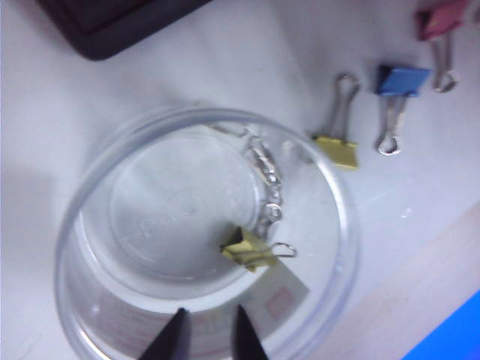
Input: How far laterally do the gripper fingers have to travel to be aligned with the jar at (203, 240)?
Output: That's 13 mm to the left.
Input: Given the gripper's current pointing direction, how far ahead of the fingertips is the jar at (203, 240)?
Output: 73 mm along the approach axis.
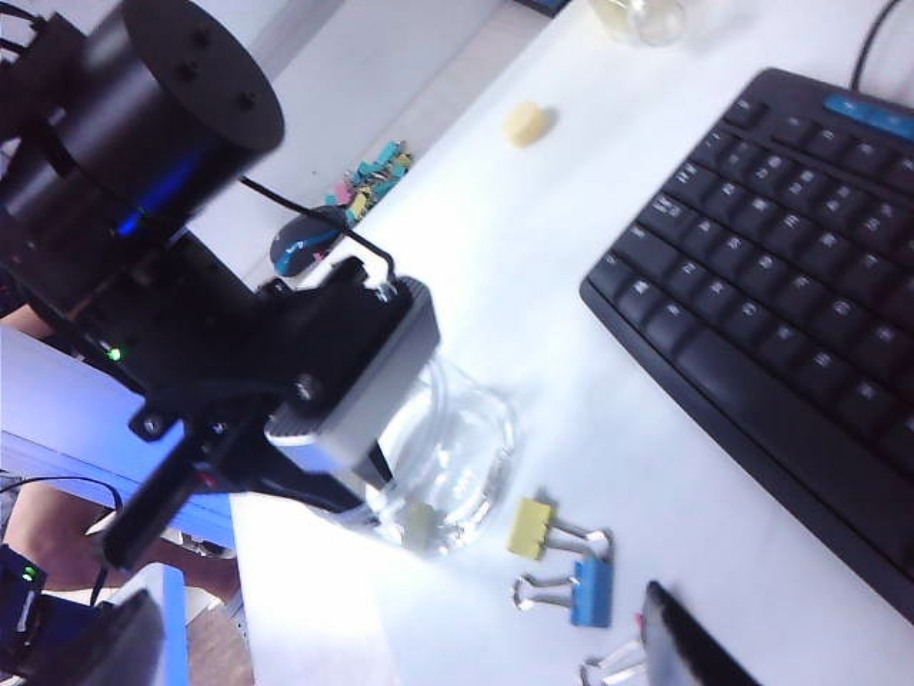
Input: Given the gripper's current pointing direction, how far ahead of the fingertips is the box at (454, 473)?
Output: 205 mm along the approach axis.
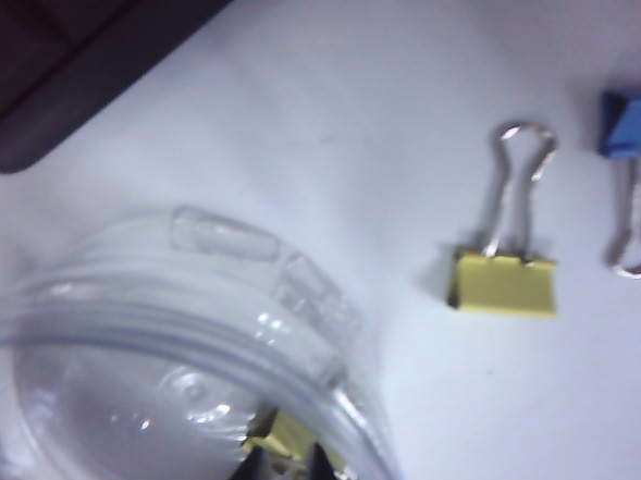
Input: Given the gripper's current pointing direction, how far ahead of the fingertips is the yellow clip at (278, 437)?
Output: 32 mm along the approach axis.
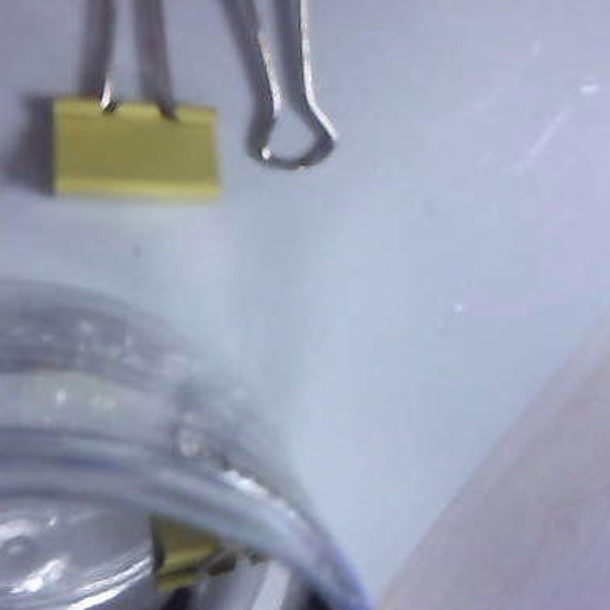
Input: Given the gripper's current pointing direction, how far ahead of the fingertips is the yellow clip at (186, 548)?
Output: 33 mm along the approach axis.
